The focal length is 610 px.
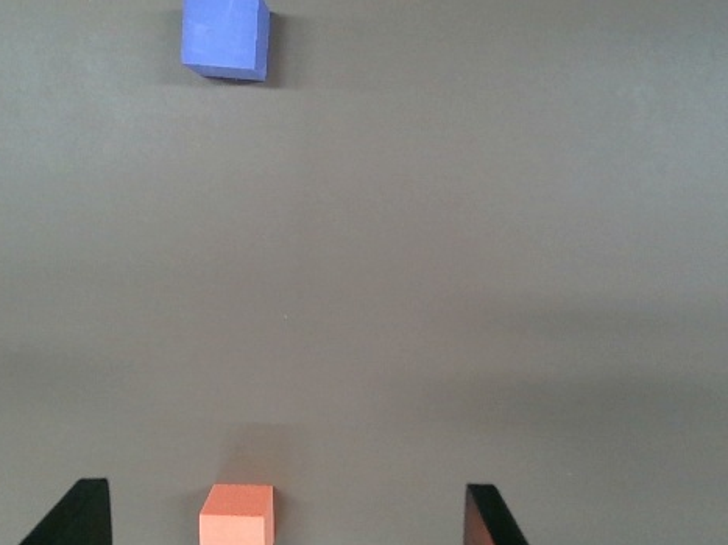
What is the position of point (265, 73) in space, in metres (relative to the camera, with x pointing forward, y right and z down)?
(0.517, -0.085, -0.172)

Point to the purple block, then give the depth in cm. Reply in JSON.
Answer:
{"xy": [223, 31], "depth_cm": 46.7}

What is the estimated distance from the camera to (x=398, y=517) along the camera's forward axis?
600mm

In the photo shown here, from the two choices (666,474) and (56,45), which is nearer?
(56,45)

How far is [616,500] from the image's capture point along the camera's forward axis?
601 mm

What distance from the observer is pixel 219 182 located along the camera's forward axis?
1.785 ft

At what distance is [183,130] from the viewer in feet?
1.757

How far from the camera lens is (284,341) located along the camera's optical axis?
56.9 centimetres

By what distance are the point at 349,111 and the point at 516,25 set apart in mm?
161

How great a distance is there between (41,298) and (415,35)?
422 millimetres

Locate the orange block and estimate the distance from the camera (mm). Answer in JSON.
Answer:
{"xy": [237, 531], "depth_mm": 535}

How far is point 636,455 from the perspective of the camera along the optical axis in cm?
59.3

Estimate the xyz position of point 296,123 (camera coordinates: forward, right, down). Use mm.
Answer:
(537, -60, -133)

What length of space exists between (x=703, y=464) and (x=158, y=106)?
617mm

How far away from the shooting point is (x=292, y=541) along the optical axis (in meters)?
0.603

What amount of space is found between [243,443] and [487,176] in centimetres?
34.3

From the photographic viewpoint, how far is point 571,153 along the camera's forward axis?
0.546m

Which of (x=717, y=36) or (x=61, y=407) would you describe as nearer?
(x=717, y=36)
